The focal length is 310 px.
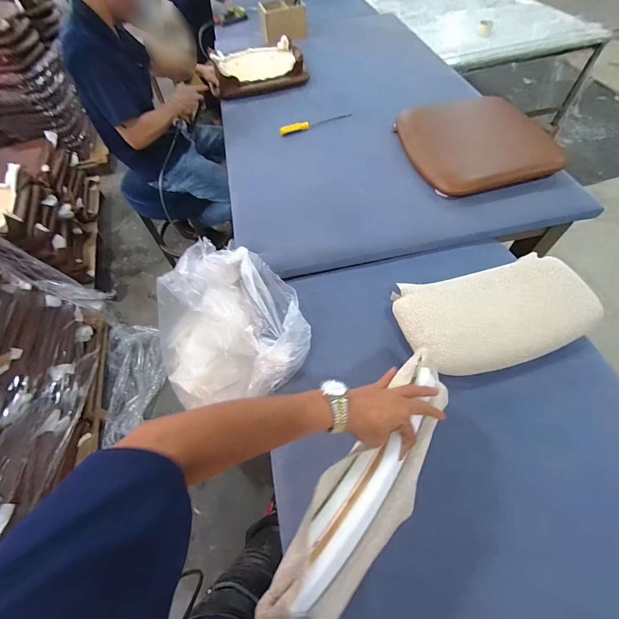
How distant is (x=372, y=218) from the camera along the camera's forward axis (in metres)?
0.937

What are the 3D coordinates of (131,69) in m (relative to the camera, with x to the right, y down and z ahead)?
(-0.616, -0.830, 1.065)

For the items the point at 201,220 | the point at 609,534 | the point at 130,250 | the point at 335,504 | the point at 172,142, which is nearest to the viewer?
the point at 335,504

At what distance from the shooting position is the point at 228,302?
1.096 m

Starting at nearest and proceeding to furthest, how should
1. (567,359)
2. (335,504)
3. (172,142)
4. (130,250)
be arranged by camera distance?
(335,504) → (567,359) → (172,142) → (130,250)

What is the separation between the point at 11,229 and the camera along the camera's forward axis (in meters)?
1.355

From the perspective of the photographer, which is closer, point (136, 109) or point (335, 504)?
point (335, 504)

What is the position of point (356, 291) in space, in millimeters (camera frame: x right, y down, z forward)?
(130, -50, 845)

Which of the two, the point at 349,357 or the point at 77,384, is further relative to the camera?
the point at 77,384

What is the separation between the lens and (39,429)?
3.682 feet

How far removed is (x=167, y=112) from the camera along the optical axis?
3.865 feet

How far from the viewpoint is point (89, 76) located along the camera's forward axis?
95.6cm

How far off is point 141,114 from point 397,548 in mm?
1485

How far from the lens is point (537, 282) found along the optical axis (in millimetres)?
727

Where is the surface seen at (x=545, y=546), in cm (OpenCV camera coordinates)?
(43.0, 43.3, 56.0)

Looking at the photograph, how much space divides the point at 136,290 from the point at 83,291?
38.5 centimetres

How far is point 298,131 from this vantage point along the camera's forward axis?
1.181m

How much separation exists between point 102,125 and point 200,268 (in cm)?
61.2

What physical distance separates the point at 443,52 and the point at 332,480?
248.1 centimetres

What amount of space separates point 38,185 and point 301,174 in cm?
152.2

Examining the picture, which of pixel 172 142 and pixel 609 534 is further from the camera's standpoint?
pixel 172 142

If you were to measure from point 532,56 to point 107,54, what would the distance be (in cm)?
233.1

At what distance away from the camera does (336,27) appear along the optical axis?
1.720m
